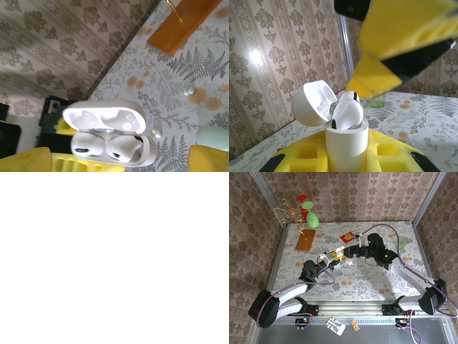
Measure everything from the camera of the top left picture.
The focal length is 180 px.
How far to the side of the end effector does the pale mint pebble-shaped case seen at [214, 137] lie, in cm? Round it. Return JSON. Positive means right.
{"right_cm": 17}
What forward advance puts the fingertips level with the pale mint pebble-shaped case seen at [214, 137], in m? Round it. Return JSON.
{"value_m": 0.17}
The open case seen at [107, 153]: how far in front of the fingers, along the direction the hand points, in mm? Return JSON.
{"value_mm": 16}
